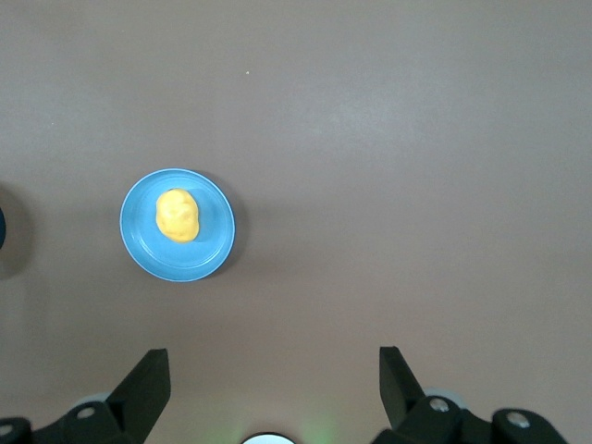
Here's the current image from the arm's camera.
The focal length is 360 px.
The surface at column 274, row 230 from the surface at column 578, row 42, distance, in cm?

57.4cm

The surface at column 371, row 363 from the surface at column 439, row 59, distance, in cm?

54.3cm

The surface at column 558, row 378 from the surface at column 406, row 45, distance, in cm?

66.5cm

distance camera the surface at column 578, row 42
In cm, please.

56.3cm

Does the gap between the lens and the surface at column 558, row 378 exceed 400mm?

yes

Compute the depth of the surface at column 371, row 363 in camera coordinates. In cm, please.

66.7cm

